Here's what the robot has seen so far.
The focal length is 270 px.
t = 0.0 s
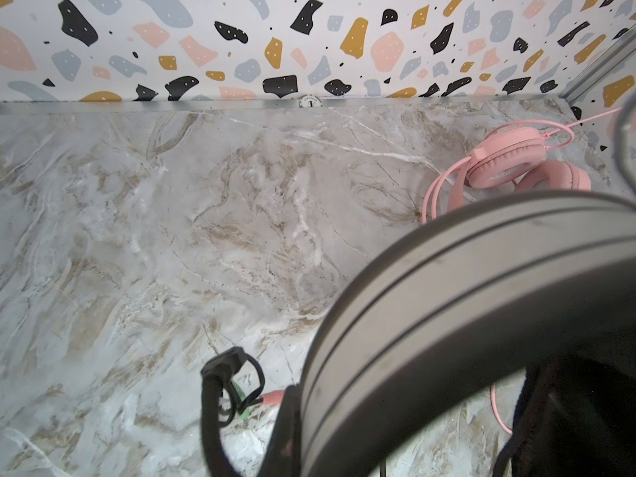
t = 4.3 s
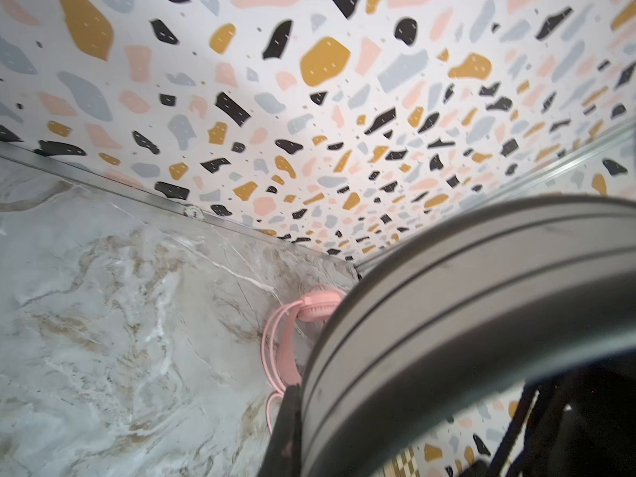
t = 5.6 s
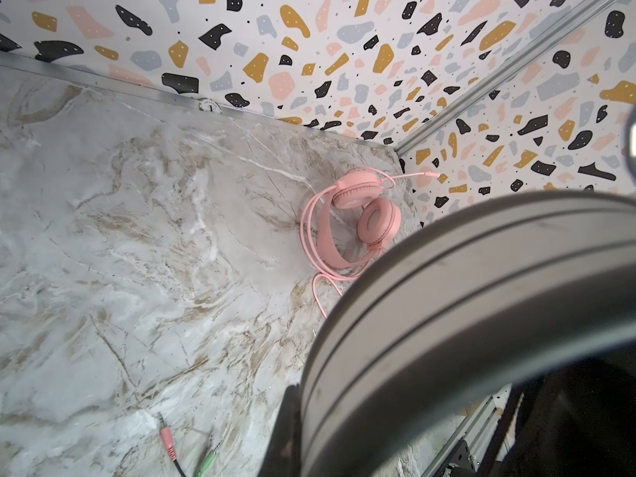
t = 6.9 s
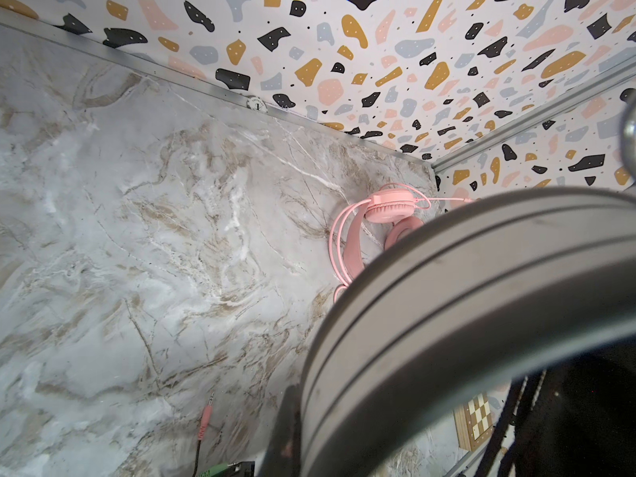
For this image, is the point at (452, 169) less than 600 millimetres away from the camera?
No
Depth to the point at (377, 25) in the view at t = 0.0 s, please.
405 millimetres
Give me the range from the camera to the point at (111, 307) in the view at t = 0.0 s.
281 millimetres
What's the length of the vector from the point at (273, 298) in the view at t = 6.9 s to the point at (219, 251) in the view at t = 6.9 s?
106 millimetres
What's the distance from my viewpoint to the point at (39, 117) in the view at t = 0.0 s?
342 millimetres
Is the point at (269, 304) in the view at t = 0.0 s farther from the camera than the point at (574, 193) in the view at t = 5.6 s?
Yes
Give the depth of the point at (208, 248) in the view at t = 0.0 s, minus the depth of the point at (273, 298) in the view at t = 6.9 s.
-88 millimetres
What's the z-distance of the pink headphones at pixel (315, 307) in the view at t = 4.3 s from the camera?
549 millimetres
